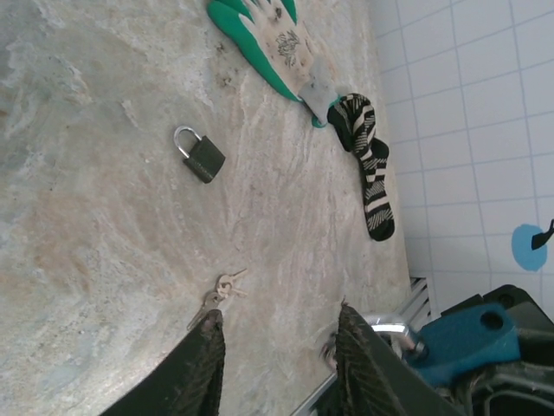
Query: Suppose you tipped the photo onto its side so its top edge faced right. Which of the dark padlock at (204, 159) or the key at (212, 299) would sit nearer the left edge? Format: JSON
Result: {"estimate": "the key"}
Query: Pushing the striped sock at (351, 116) over toward the key at (212, 299): left or right, camera view? Format: JSON
Result: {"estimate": "left"}
Query: Suppose each object is pasted where the other one was. Is the striped sock at (351, 116) now to the right or left of the dark padlock at (204, 159)? Format: JSON
Result: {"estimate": "left"}
Query: Does reaching the key at (212, 299) with the camera take a longer move than reaching the striped sock at (351, 116)? Format: JSON
Result: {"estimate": "no"}
Query: If the robot must leave behind whichever item appears nearer the bottom of the photo, which of the key at (212, 299) or the striped sock at (351, 116) does it take? Format: JSON
Result: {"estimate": "the striped sock"}
